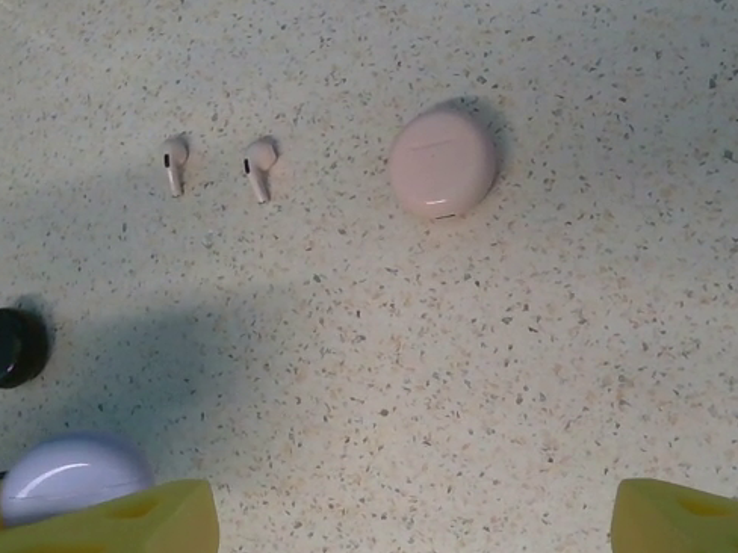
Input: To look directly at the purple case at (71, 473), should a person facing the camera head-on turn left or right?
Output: right
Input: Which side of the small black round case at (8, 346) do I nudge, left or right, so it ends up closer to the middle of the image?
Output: left
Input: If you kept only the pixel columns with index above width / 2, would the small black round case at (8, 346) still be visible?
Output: no
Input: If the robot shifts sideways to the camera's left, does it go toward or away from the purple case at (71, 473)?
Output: toward
